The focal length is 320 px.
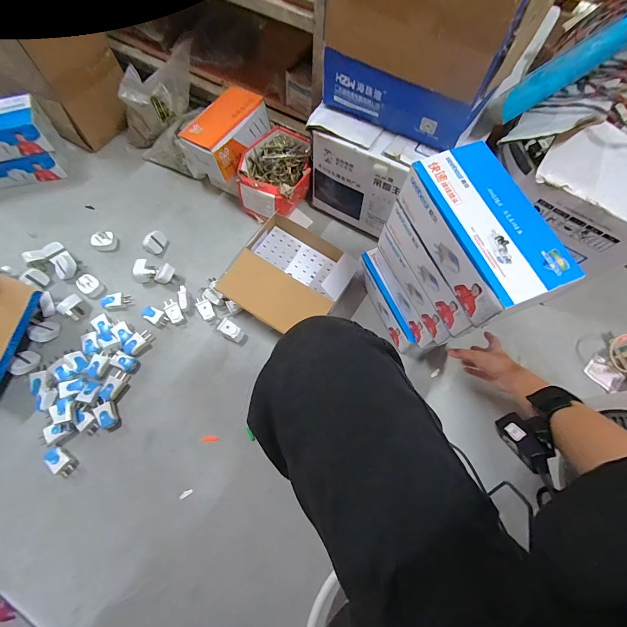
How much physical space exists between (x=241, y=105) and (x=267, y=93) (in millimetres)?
123

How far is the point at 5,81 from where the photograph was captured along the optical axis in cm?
73.9

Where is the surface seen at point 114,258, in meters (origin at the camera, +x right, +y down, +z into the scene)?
(-0.457, -0.126, 0.746)

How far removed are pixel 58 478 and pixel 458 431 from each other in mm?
742

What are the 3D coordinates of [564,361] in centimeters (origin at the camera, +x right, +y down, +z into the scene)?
(53.9, 10.2, 69.5)

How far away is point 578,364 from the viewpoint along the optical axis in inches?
27.31

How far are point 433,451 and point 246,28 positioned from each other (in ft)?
3.433

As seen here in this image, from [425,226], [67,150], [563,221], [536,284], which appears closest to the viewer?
[536,284]

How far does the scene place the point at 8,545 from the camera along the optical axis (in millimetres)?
538

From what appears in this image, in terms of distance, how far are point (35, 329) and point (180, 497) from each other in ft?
1.432

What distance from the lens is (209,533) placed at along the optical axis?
1.816 ft

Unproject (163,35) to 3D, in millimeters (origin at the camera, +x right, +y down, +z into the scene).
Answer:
(-363, -669, 782)

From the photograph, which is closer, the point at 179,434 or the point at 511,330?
the point at 179,434

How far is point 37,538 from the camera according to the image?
21.60 inches

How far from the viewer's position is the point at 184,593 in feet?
1.688

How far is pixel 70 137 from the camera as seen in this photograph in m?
0.827

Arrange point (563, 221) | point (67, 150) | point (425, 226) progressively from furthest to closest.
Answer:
point (67, 150) > point (563, 221) > point (425, 226)

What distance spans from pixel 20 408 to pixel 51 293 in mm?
241

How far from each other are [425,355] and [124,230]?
74.8 centimetres

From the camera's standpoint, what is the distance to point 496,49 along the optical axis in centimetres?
42.4

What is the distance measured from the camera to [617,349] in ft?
2.231

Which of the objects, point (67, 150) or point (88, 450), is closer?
point (88, 450)

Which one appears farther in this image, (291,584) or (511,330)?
(511,330)
